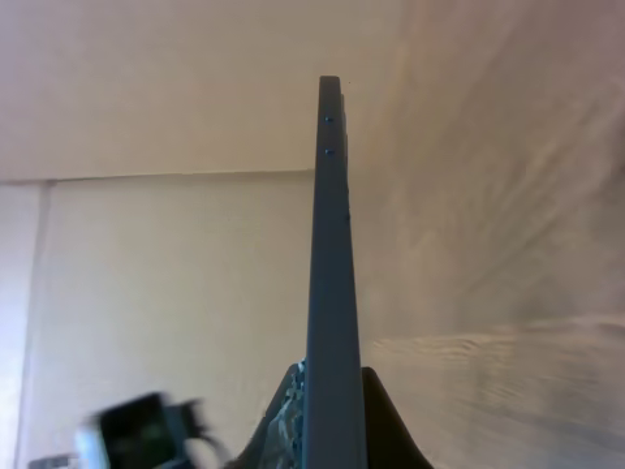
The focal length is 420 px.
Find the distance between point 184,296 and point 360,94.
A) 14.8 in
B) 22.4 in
B)
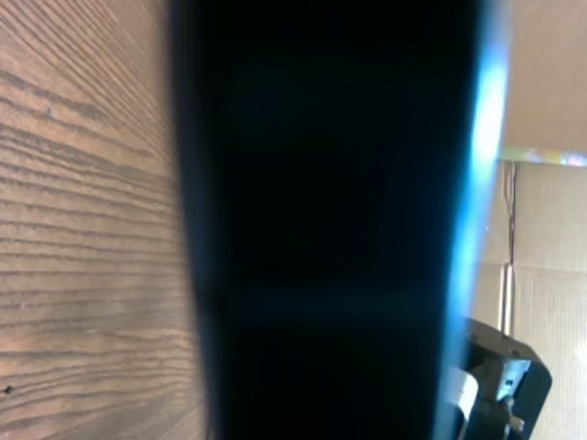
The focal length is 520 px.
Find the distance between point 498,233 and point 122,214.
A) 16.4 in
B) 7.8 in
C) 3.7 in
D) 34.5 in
D)
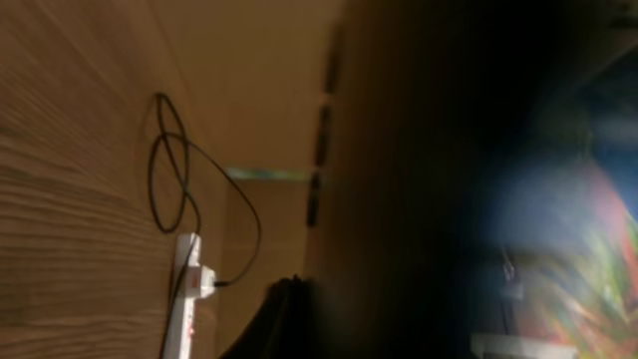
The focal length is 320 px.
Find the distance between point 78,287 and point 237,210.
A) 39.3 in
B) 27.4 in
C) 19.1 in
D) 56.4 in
B)
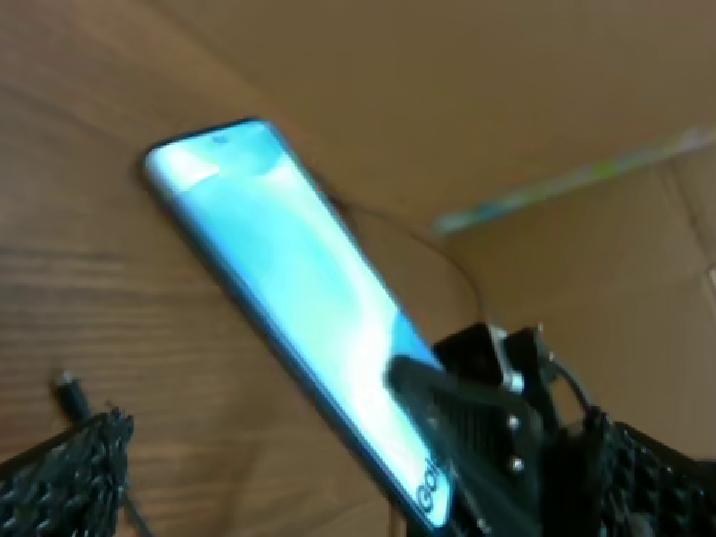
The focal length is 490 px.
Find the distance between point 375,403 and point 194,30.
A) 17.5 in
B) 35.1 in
A)
